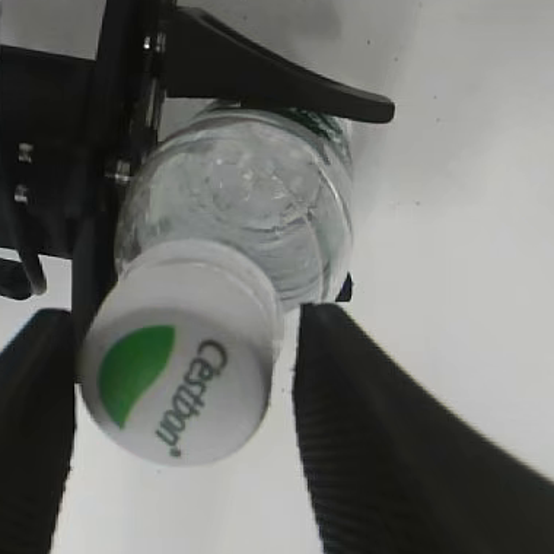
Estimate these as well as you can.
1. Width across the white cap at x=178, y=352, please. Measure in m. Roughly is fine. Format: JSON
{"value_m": 0.03}
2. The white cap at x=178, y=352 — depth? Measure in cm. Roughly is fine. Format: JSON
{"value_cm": 10}
